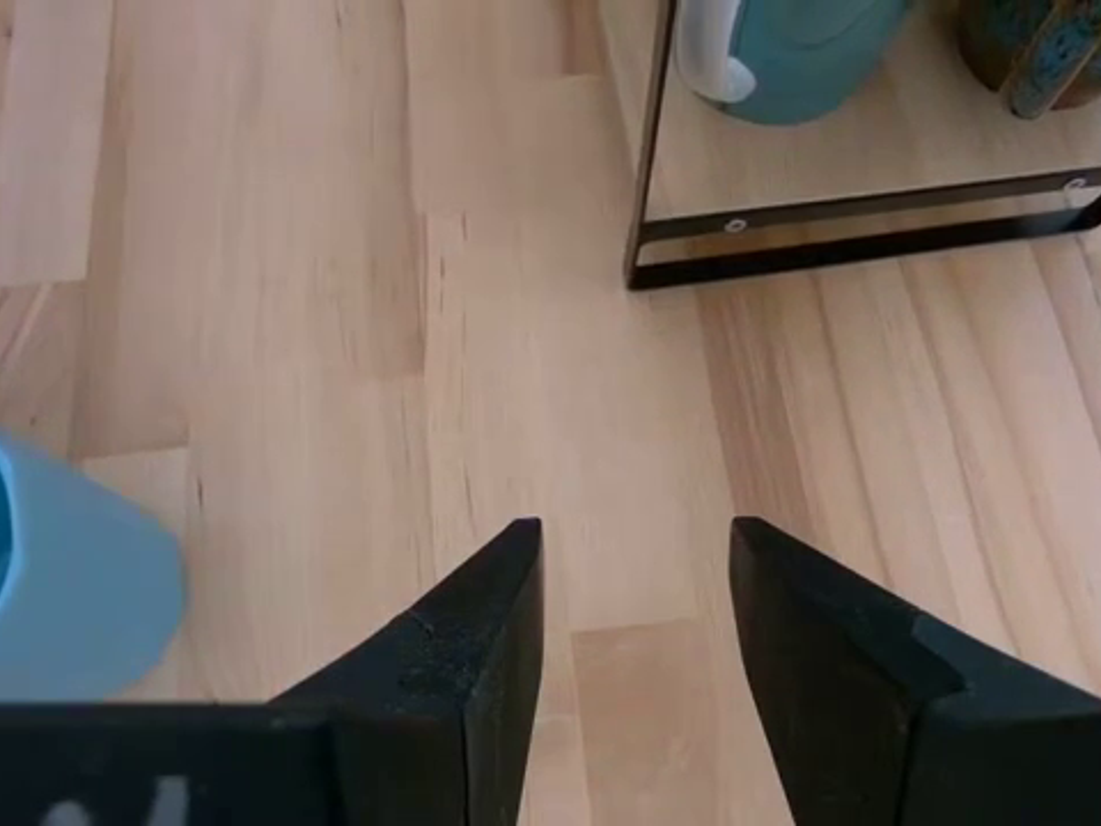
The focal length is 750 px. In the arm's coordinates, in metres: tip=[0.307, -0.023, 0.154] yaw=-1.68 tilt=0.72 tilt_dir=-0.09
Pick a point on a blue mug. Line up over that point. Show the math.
Blue mug: at (12, 570)
Spot straight below the gripper: (614, 636)
Gap right in the image ≈ -0.147 m
Gap up in the image ≈ 0.007 m
Image right, in the arm's axes = (cos(yaw), sin(yaw)) = (cos(-1.68), sin(-1.68)) = (-0.109, -0.994)
Image up, in the arm's axes = (-sin(yaw), cos(yaw)) = (0.994, -0.109)
Move = gap right × image right + gap up × image up = -0.147 × (-0.109, -0.994) + 0.007 × (0.994, -0.109) = (0.023, 0.145) m
New position = tip + move = (0.307, -0.023) + (0.023, 0.145) = (0.330, 0.122) m
Distance to move = √(0.023² + 0.145²) = 0.147 m
Lined up already (within 0.02 m)? 0.147 ≥ 0.02, so no
